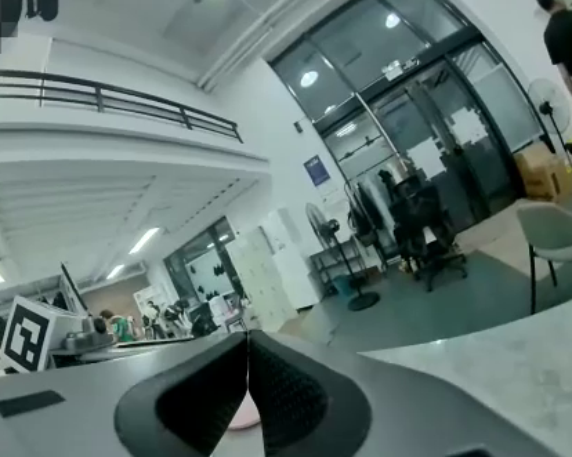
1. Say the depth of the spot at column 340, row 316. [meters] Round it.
The depth is 2.44 meters.
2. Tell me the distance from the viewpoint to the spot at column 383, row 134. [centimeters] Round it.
Around 314 centimeters.
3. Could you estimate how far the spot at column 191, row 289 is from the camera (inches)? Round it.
About 196 inches.
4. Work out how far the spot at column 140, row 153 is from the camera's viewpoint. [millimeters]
About 1571 millimeters from the camera.
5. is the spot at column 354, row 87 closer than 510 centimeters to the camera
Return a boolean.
True
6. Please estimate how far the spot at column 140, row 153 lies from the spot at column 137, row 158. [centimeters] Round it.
6 centimeters or so.
